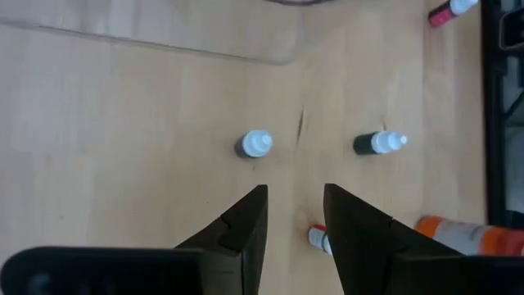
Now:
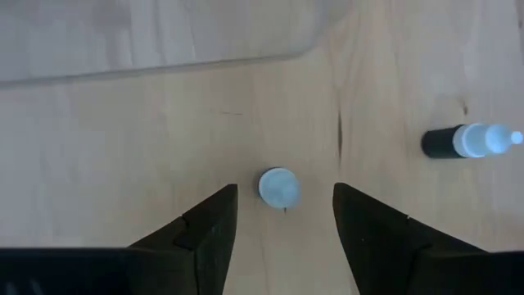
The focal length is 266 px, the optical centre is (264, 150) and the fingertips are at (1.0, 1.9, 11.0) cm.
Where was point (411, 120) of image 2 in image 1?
[348, 125]
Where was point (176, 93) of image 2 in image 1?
[193, 71]
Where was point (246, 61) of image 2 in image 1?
[246, 59]
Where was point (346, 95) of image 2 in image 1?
[308, 100]
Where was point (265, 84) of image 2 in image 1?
[256, 79]
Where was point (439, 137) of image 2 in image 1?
[364, 139]
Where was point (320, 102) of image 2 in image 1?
[290, 101]
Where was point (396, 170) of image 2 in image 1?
[334, 158]
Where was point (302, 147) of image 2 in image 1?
[273, 128]
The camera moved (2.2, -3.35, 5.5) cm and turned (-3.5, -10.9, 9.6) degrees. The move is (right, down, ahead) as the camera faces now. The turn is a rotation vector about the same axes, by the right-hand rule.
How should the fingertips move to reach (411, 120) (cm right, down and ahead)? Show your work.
Same point in image 1: (348, 125)
Lens distortion: small
Without the rotation = (348, 125) rotated by (3.5, 10.9, -9.6) degrees = (401, 86)
Parallax in y = 86 - 120 = -34 px
Pixels from centre = 86 - 150 = -64 px
Depth = (focal length * move down - pixels from centre * move ahead) / parallax = (266 * (-3.35) - (-64) * 5.5) / (-34) = (-891.1 - (-352)) / (-34) = -539.1 / (-34) = 15.9 cm
Right of the camera = (x - centre x) * depth / focal length = (411 - 264) * 15.9 / 266 = 8.8 cm
Down from the camera = (y - centre y) * depth / focal length = (120 - 150) * 15.9 / 266 = -1.8 cm
From the fingertips = (right, down, depth) - fingertips = (8.8, -1.8, 15.9) - (1.0, 1.9, 11.0) = (7.8, -3.7, 4.9) cm
Would closing now pinch that exact spot? no
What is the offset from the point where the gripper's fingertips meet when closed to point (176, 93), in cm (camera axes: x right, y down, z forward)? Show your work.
Same point in image 1: (193, 71)
Lens distortion: small
Without the rotation = (193, 71) rotated by (3.5, 10.9, -9.6) degrees = (231, 65)
Parallax in x = 231 - 176 = 55 px
Pixels from centre = 231 - 264 = -33 px
Depth = (focal length * move right - pixels from centre * move ahead) / parallax = (266 * 2.2 - (-33) * 5.5) / 55 = (585.2 - (-181.5)) / 55 = 766.7 / 55 = 13.9 cm
Right of the camera = (x - centre x) * depth / focal length = (176 - 264) * 13.9 / 266 = -4.6 cm
Down from the camera = (y - centre y) * depth / focal length = (93 - 150) * 13.9 / 266 = -3.0 cm
From the fingertips = (right, down, depth) - fingertips = (-4.6, -3.0, 13.9) - (1.0, 1.9, 11.0) = (-5.6, -4.9, 2.9) cm
Would closing now pinch that exact spot? no
